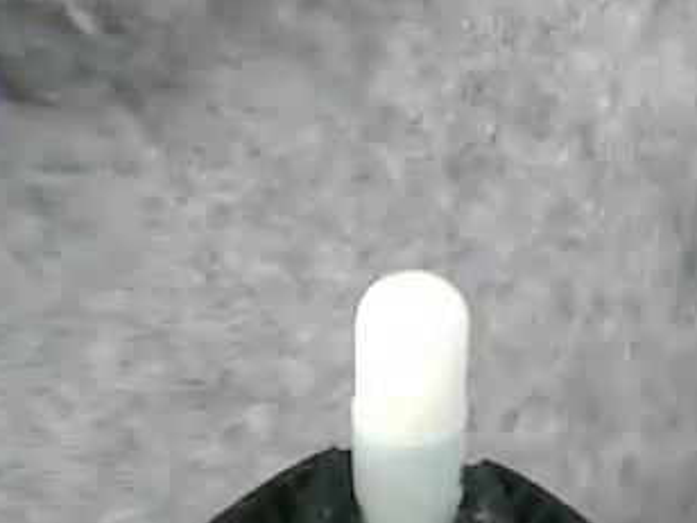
range to pixel (689, 383):
20.6cm
camera-to-white pen-like stick at pixel (410, 379) distance:
11.6cm
distance pixel (689, 383) to the white pen-like stick at pixel (410, 379):
11.2cm
true distance pixel (390, 82) to pixel (159, 266):
6.1cm
camera proximity pixel (159, 266) vs pixel (465, 5):
pixel (465, 5)
pixel (132, 179) distance from viewpoint:
20.5cm
camera range to pixel (390, 82):
19.1cm
